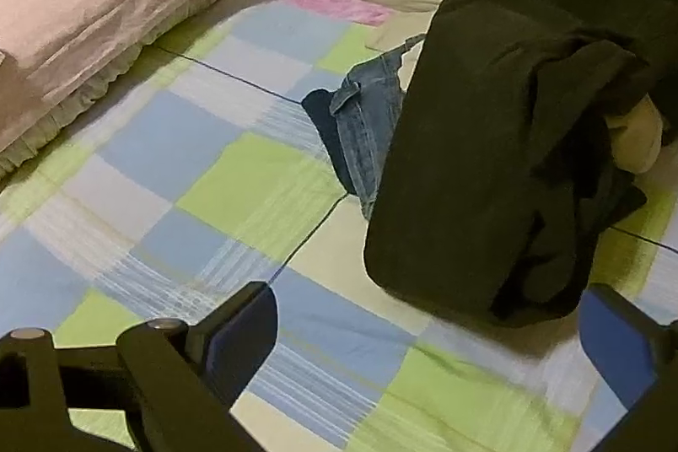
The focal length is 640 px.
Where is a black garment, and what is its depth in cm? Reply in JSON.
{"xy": [504, 185], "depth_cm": 49.2}
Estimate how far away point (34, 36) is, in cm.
71.4
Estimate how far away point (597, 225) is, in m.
0.53
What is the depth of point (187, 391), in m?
0.08
